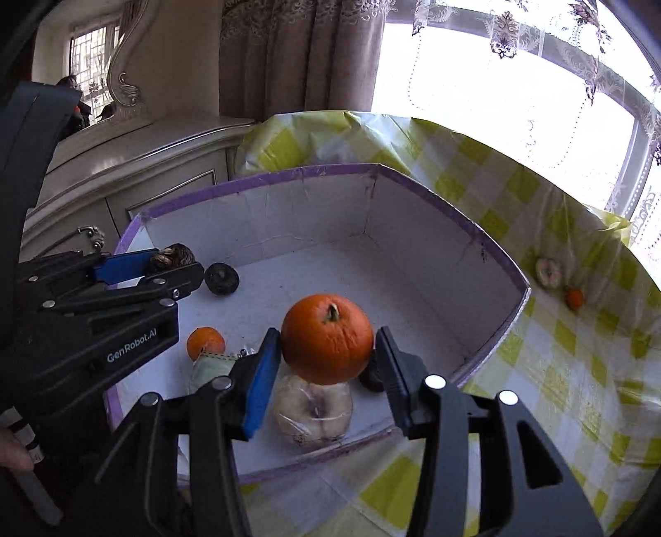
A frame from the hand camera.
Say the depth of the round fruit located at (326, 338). 0.097 metres
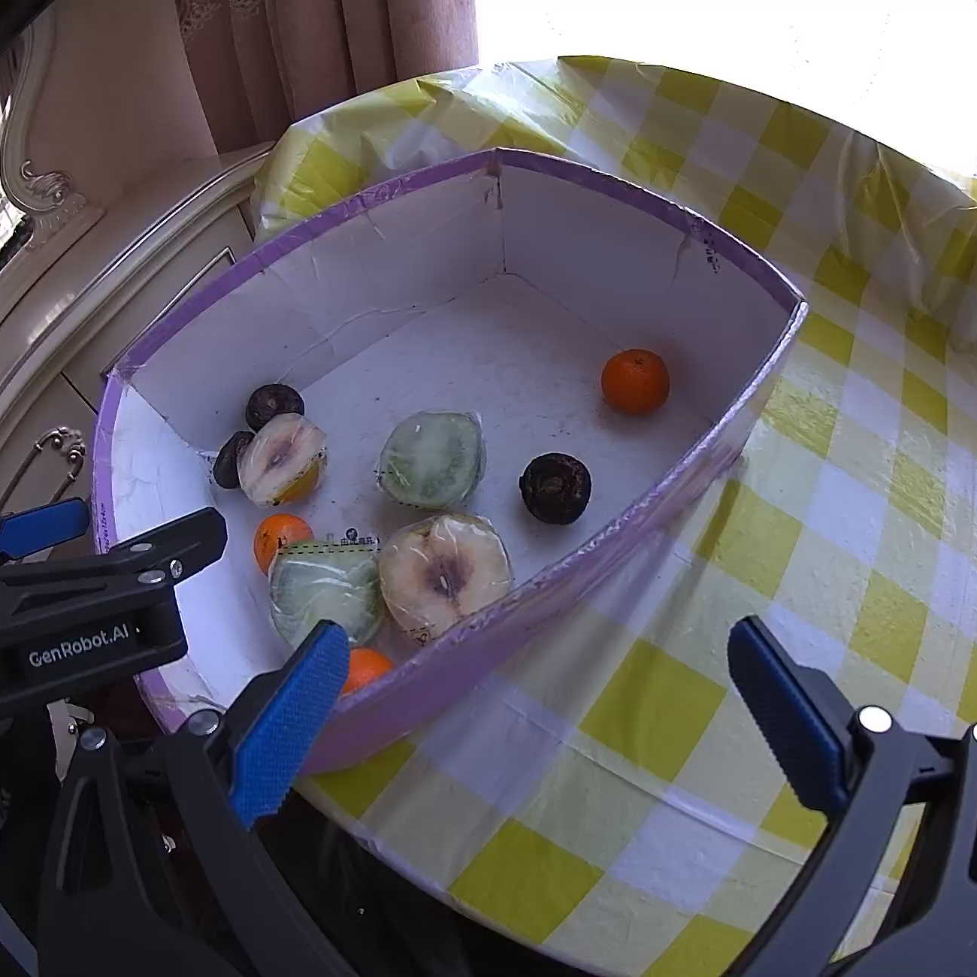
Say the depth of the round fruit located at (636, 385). 0.266 metres
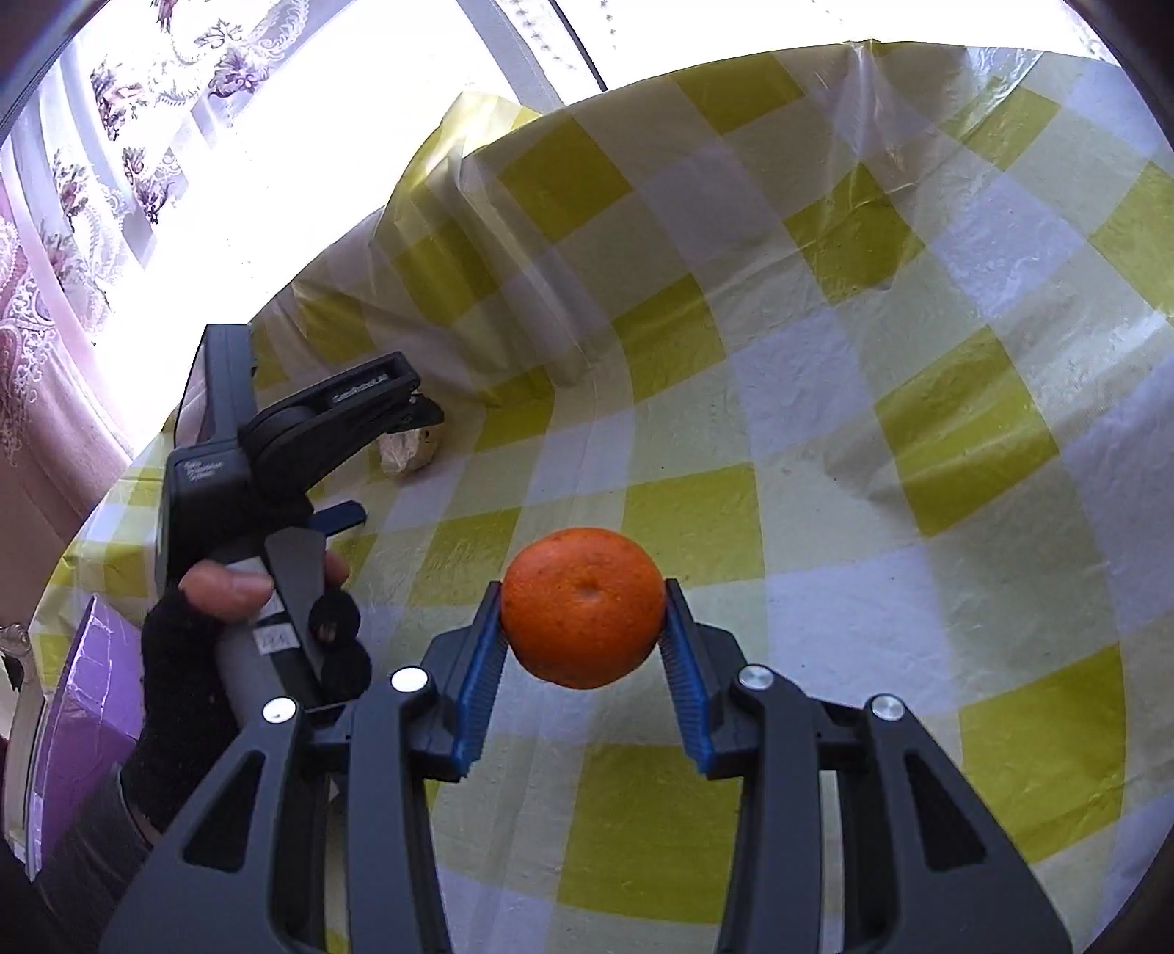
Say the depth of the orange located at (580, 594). 0.101 metres
